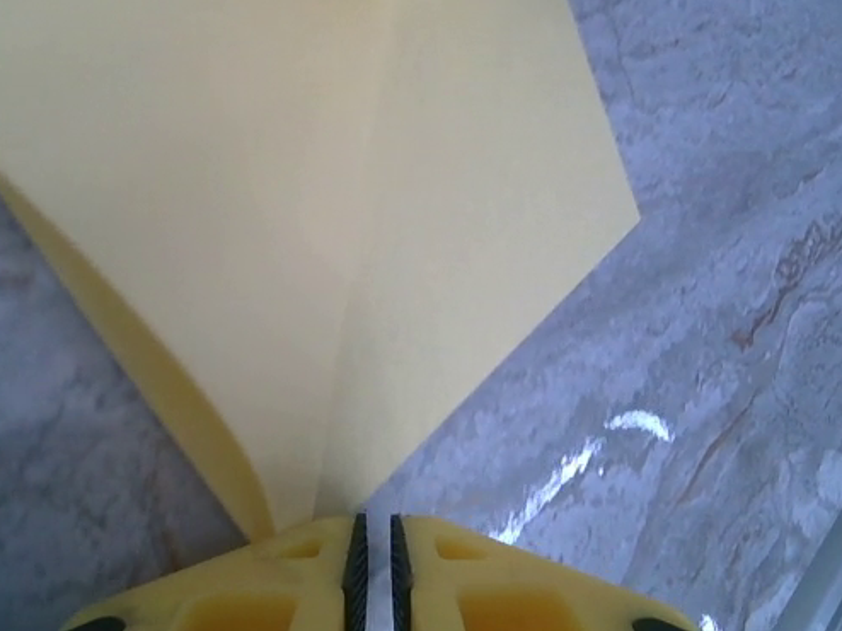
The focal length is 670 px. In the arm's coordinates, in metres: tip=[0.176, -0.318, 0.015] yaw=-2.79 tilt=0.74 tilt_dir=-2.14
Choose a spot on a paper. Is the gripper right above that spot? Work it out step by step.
Paper: at (297, 125)
Where the gripper would land: (358, 542)
Error right in the picture ~ -0.012 m
Error up in the picture ~ 0.059 m
Picture right, in the arm's axes = (cos(yaw), sin(yaw)) = (cos(-2.79), sin(-2.79)) = (-0.939, -0.344)
Picture up, in the arm's axes = (-sin(yaw), cos(yaw)) = (0.344, -0.939)
Move = error right * picture right + error up * picture up = -0.012 * (-0.939, -0.344) + 0.059 * (0.344, -0.939) = (0.032, -0.051) m
Target = tip + move = (0.176, -0.318) + (0.032, -0.051) = (0.208, -0.369) m
Length of the move = sqrt(0.032**2 + (-0.051)**2) = 0.060 m
Lined up (within 0.02 m)? 0.060 >= 0.02, so no
